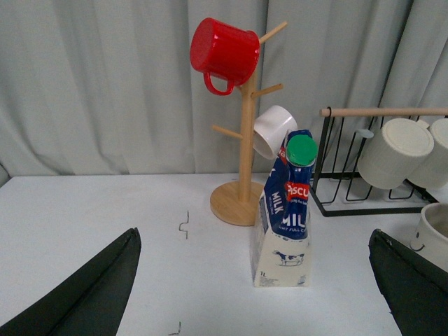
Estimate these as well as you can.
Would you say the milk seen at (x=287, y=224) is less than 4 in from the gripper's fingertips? no
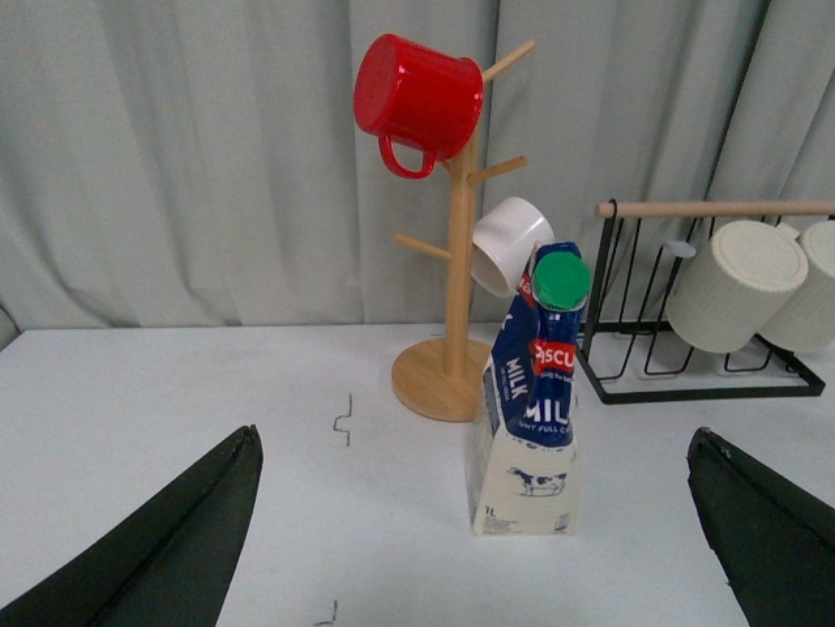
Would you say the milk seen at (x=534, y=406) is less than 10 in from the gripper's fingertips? yes
